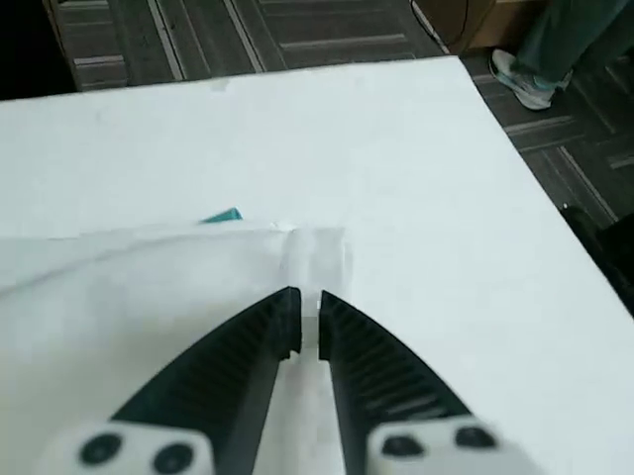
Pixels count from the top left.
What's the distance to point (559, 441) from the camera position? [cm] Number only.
25.4
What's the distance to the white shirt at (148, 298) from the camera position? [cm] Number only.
20.3
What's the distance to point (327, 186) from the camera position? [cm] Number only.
30.4
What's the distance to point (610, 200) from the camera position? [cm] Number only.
147.2
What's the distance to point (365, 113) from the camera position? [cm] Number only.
34.5
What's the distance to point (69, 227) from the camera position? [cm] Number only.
25.1
